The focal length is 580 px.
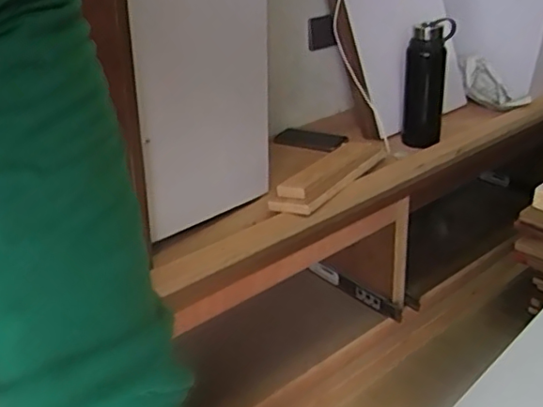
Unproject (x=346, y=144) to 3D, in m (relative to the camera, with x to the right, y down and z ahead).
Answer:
(0.165, -0.130, 1.283)

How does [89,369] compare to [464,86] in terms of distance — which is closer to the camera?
[89,369]

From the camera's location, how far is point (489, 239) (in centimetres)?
146.2

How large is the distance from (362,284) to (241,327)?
0.954ft

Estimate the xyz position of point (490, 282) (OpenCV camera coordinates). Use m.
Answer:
(0.520, 0.188, 1.373)

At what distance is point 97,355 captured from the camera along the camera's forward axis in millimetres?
244

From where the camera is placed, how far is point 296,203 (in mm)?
1013

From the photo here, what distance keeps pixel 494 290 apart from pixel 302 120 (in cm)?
64.7

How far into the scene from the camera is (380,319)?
1.261 m

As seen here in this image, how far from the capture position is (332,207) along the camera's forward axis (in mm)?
1061

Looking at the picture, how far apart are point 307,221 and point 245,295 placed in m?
0.171

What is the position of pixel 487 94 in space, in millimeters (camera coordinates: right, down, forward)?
(579, -294, 1555)

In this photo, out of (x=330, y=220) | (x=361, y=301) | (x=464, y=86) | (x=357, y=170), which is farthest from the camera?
(x=464, y=86)

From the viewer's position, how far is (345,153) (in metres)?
1.228

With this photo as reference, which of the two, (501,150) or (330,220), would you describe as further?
(501,150)

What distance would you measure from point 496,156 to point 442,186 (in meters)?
0.139

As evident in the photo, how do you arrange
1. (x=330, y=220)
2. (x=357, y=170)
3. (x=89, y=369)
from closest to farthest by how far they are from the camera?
(x=89, y=369), (x=330, y=220), (x=357, y=170)

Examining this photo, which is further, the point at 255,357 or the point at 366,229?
the point at 255,357

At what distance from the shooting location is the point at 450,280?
1.403 metres

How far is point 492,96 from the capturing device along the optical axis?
154.1 cm

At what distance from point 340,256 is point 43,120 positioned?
3.720 feet

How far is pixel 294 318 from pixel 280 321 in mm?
33

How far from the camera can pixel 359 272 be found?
4.325 ft
